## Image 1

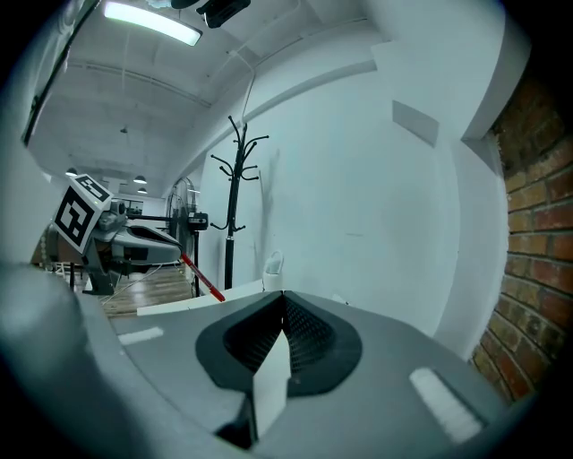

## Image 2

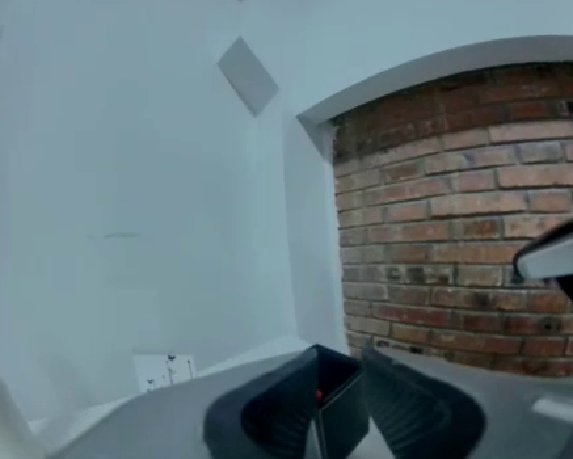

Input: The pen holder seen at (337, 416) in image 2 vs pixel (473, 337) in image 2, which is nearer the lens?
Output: Weighing the pen holder seen at (337, 416) in image 2 against pixel (473, 337) in image 2 for camera distance, the nearer is the pen holder seen at (337, 416) in image 2.
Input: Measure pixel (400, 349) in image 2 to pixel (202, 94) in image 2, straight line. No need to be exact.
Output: Measured in 3D, the distance from pixel (400, 349) in image 2 to pixel (202, 94) in image 2 is 37 in.
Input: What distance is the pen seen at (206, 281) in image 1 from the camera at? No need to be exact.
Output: The distance between the lens and the pen seen at (206, 281) in image 1 is 9 in.
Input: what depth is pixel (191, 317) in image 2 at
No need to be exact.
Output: Seen from the camera, pixel (191, 317) in image 2 lies at a depth of 18 in.
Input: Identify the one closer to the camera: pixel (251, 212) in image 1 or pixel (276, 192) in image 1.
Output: The nearer to the camera, of pixel (251, 212) in image 1 and pixel (276, 192) in image 1, is pixel (276, 192) in image 1.
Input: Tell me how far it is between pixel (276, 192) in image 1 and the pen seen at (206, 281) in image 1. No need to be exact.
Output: Pixel (276, 192) in image 1 and the pen seen at (206, 281) in image 1 are 28 in apart.
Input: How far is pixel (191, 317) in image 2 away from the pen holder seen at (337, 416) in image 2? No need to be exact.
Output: The straight-line distance between pixel (191, 317) in image 2 and the pen holder seen at (337, 416) in image 2 is 17 in.
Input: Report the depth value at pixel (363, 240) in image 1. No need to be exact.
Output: Pixel (363, 240) in image 1 has a depth from the camera of 20 in.
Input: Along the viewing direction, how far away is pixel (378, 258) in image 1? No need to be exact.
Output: The distance between the camera and pixel (378, 258) in image 1 comes out to 19 in.
